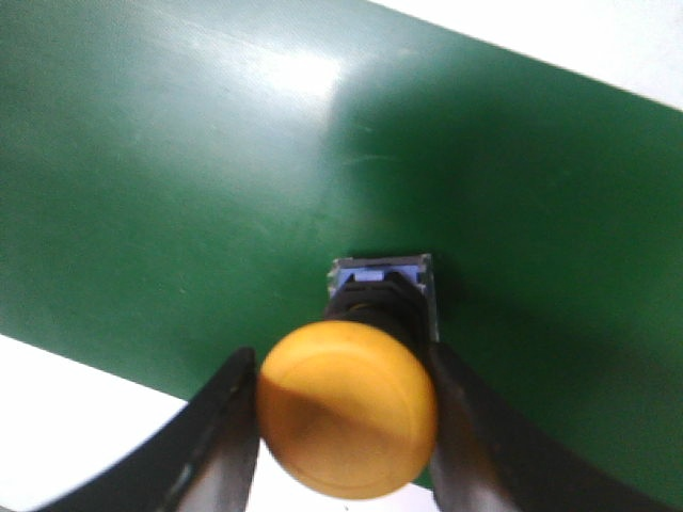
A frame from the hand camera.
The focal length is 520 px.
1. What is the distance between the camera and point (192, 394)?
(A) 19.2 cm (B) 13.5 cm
(A) 19.2 cm
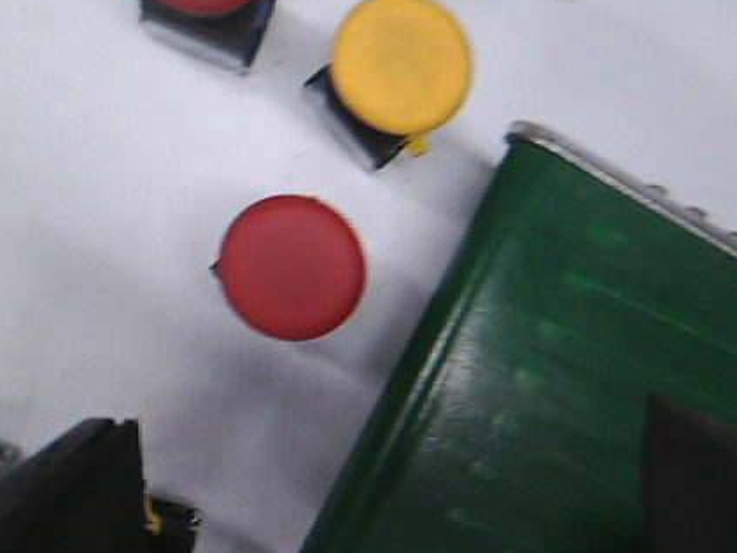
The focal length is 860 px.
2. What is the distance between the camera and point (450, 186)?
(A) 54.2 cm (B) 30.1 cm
(B) 30.1 cm
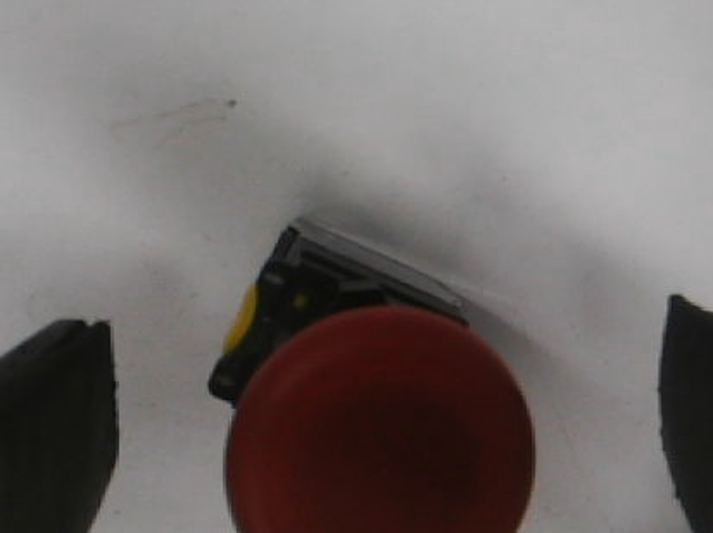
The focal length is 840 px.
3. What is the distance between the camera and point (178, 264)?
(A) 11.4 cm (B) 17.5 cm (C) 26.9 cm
(B) 17.5 cm
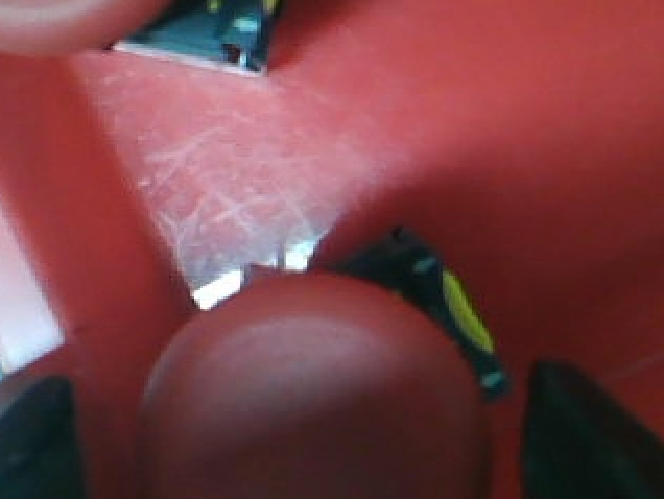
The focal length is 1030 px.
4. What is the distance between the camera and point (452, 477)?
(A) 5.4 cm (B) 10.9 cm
(B) 10.9 cm
